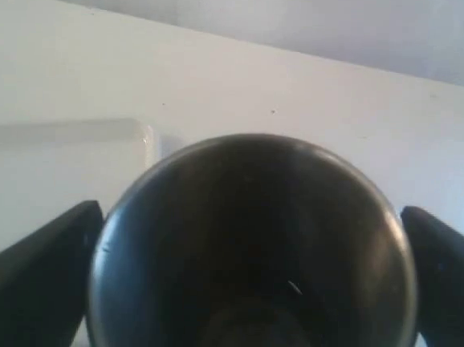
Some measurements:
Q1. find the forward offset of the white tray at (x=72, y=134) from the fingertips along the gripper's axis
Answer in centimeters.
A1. 19.6 cm.

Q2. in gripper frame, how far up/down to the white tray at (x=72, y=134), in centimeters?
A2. 3.4 cm down.

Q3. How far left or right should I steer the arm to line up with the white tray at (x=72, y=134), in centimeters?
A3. 13.7 cm to the left.

